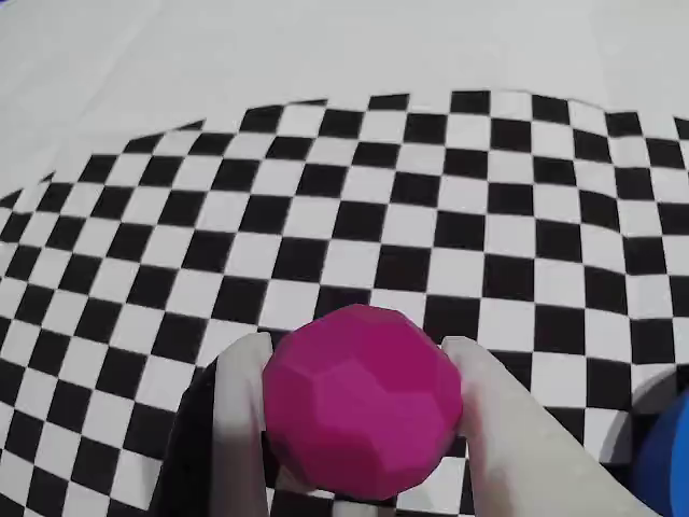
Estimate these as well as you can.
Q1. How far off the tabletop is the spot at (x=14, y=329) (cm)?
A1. ~0.0 cm

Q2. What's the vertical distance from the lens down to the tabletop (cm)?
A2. ~18.8 cm

